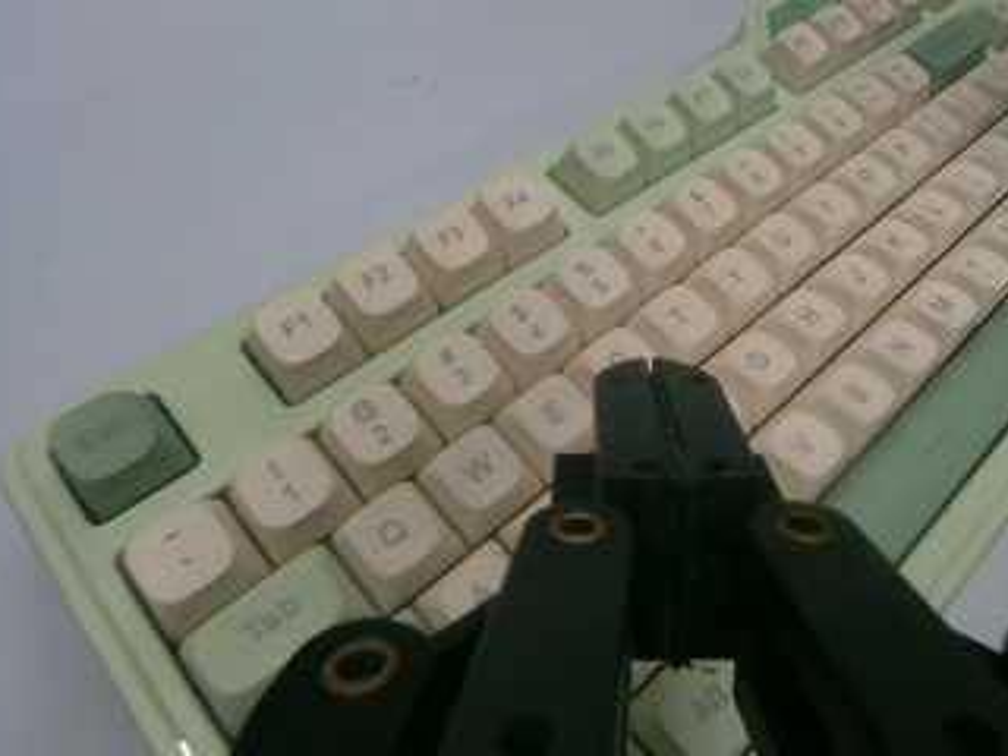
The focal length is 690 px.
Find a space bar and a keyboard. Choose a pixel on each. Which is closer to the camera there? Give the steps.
Space bar: at (893, 489), depth ≈ 13.5 cm
Keyboard: at (858, 228), depth ≈ 17.9 cm
Compare the depths: 13.5 < 17.9
Closer: space bar
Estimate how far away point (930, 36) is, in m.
0.222
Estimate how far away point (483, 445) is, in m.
0.131
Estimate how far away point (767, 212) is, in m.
0.177
